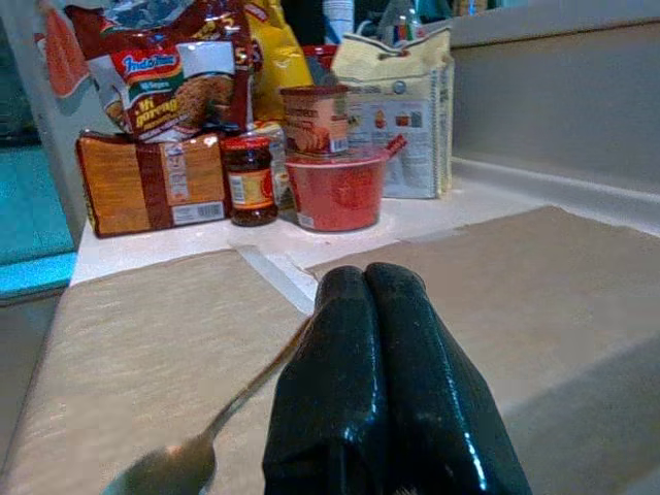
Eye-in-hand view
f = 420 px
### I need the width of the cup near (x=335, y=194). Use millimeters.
The estimated width of the cup near (x=335, y=194) is 104 millimeters.

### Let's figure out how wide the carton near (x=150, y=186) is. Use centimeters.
The width of the carton near (x=150, y=186) is 10.4 centimeters.

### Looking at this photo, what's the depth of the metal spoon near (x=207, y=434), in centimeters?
The metal spoon near (x=207, y=434) appears at a camera distance of 21.4 centimeters.

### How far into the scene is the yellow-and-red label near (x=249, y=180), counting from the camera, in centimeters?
The yellow-and-red label near (x=249, y=180) appears at a camera distance of 50.3 centimeters.

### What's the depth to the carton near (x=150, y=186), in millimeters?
In this image, the depth of the carton near (x=150, y=186) is roughly 501 millimeters.

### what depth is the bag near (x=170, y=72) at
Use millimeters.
In this image, the depth of the bag near (x=170, y=72) is roughly 474 millimeters.

